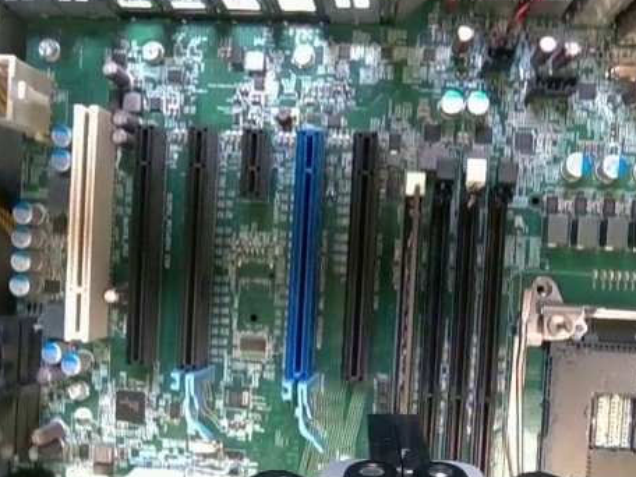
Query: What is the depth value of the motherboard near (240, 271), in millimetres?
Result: Approximately 212 millimetres
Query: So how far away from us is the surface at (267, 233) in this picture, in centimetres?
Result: Approximately 21.1 centimetres
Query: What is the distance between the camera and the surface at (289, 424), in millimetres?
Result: Approximately 206 millimetres
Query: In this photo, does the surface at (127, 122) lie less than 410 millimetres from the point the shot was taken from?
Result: Yep
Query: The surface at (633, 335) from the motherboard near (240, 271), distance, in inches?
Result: Approximately 5.8 inches
